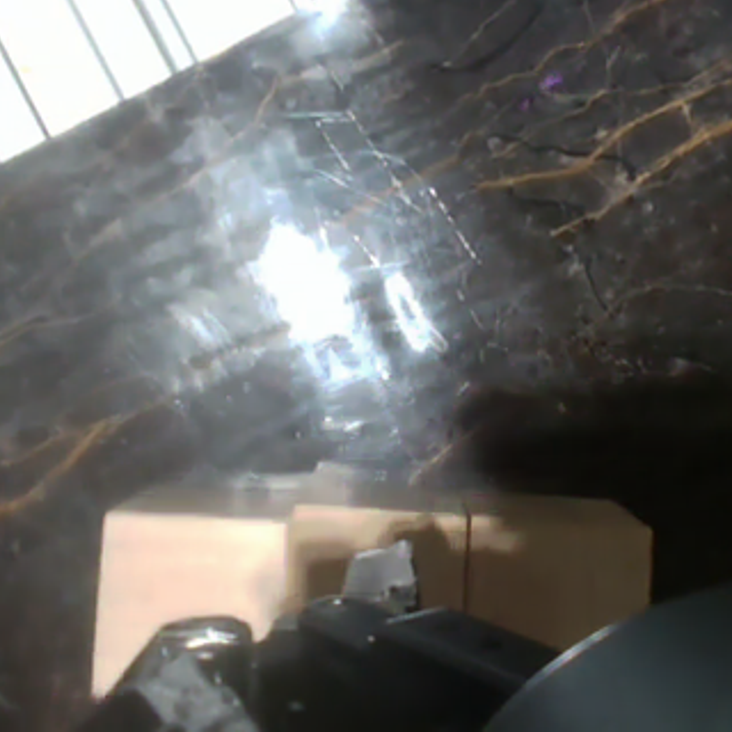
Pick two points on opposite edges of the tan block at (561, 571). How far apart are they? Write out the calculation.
Real size ≈ 4.9 cm
Edges: (467, 571), (650, 571)
Size in the image = 650 − 467 = 183 px
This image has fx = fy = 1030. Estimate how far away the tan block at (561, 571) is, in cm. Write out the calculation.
Distance from the camera = focal length × real size / size in the image = 1030 × 4.9 / 183 = 27.6 cm
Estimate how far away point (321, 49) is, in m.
0.332
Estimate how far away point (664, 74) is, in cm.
33.2
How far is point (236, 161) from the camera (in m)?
0.331
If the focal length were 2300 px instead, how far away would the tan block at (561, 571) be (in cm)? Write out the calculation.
Distance from the camera = focal length × real size / size in the image = 2300 × 4.9 / 183 = 61.6 cm
